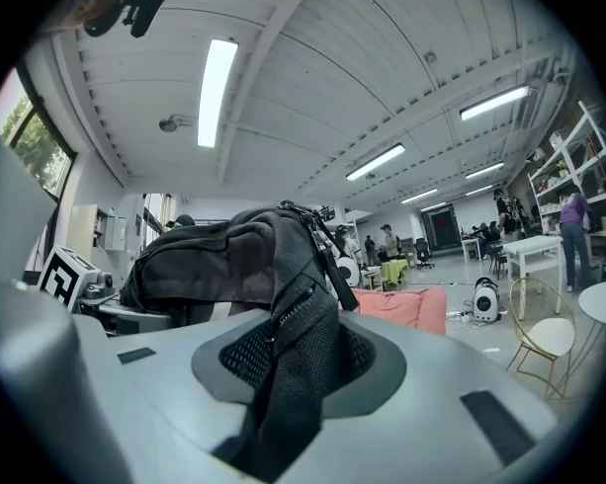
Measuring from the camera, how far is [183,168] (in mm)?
2103

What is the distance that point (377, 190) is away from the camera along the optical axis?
14.120 feet

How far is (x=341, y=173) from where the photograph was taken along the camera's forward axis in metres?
3.219

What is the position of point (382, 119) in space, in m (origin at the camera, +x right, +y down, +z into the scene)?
(1.190, -1.834, 1.683)

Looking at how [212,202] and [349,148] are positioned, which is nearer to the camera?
[349,148]

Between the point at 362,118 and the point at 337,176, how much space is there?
5.486 ft

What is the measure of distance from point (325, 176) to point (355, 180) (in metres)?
1.079

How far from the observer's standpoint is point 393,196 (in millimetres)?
4894

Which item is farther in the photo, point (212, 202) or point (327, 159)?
point (212, 202)

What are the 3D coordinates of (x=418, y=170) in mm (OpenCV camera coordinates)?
(3105, -1897, 3165)

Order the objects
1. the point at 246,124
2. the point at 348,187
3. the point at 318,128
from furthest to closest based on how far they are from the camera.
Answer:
the point at 348,187 > the point at 318,128 > the point at 246,124

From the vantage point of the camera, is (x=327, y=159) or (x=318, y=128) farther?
(x=327, y=159)

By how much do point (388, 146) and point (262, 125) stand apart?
230.3 cm

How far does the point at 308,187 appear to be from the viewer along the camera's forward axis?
137.46 inches

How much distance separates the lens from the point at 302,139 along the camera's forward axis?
6.819 ft

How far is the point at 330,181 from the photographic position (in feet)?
11.647

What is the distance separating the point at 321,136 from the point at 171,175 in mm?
2859

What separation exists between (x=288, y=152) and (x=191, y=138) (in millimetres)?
1560

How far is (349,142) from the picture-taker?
2.227 meters

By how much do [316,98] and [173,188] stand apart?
9.574ft

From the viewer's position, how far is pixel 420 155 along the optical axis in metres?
2.552

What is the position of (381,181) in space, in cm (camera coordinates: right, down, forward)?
(219.2, -169.3, 372.2)

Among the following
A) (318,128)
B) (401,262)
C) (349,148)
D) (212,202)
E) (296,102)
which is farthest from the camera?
(212,202)
